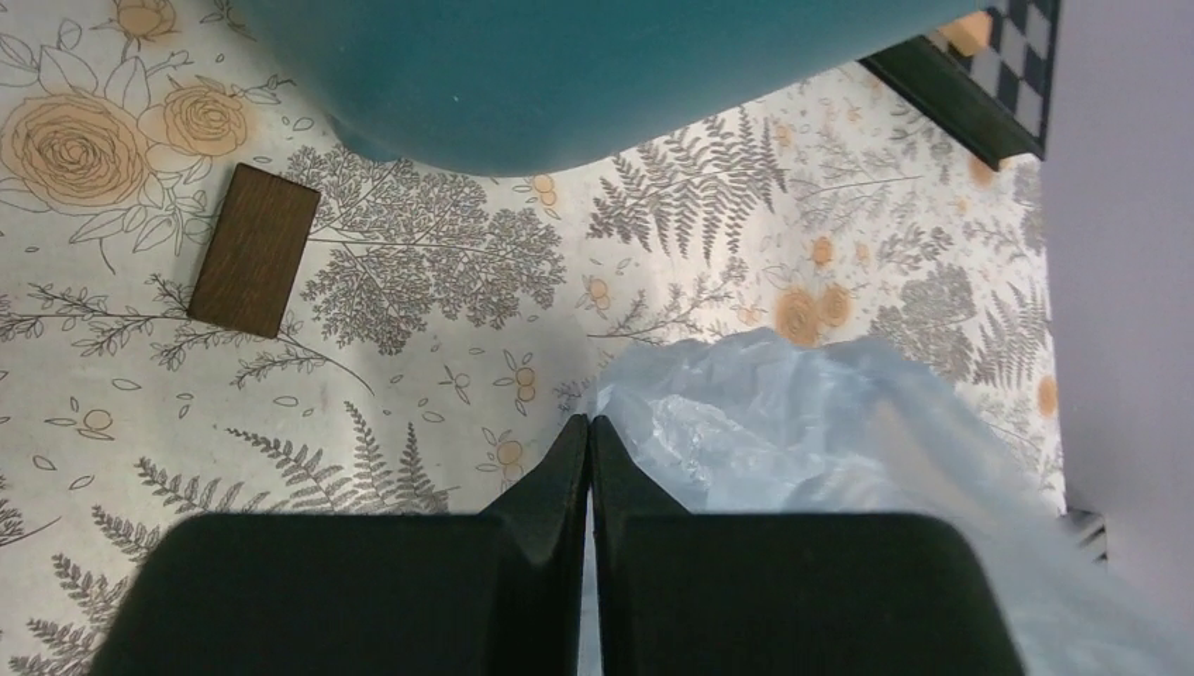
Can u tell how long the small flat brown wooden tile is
6.0 cm

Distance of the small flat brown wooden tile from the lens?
22.1 cm

